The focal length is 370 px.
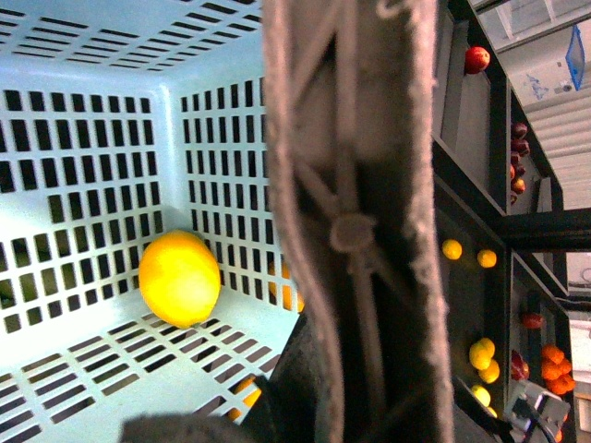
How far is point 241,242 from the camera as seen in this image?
0.996ft

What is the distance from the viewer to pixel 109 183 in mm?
281

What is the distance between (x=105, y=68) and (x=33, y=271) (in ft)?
0.507

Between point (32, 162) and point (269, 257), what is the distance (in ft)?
0.587

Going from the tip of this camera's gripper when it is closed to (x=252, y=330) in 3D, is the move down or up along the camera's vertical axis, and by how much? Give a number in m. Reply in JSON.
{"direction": "down", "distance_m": 0.066}

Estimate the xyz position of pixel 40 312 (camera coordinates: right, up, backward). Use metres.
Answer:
(-0.185, -0.063, -0.265)

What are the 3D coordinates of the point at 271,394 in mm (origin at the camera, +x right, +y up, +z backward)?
(-4, -28, -60)

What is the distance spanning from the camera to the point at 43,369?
0.262m

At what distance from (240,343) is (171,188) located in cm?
14.5

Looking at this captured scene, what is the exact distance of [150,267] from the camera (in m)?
0.291

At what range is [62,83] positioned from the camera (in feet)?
0.827

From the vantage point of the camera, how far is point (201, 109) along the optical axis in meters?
0.289

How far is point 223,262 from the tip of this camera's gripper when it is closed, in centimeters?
23.4

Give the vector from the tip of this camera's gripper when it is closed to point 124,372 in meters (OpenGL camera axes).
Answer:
(-0.134, -0.087, -0.162)

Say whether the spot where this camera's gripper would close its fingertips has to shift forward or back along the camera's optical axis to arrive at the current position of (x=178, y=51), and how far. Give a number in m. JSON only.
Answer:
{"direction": "forward", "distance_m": 0.139}

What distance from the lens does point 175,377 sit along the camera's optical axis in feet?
0.855

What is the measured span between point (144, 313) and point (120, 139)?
147 mm

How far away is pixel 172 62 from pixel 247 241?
0.472ft

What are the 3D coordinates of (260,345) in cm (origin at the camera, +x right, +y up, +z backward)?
(-2.6, -9.0, -27.9)

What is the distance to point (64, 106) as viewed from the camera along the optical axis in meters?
0.257

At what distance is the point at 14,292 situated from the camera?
0.263m

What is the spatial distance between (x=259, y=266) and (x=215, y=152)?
0.098m
